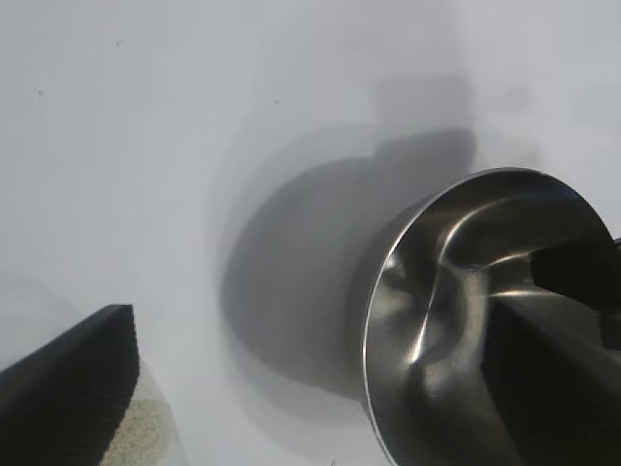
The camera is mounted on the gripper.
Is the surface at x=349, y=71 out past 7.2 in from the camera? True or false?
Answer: true
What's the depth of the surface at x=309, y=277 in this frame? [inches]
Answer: Looks like 14.2 in.
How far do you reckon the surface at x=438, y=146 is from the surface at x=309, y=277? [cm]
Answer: They're about 15.1 cm apart.
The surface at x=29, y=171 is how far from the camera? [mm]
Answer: Looks like 293 mm.
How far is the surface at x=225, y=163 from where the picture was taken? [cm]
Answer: Depth: 33.9 cm.
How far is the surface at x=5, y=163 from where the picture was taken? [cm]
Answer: The camera is 28.8 cm from the surface at x=5, y=163.
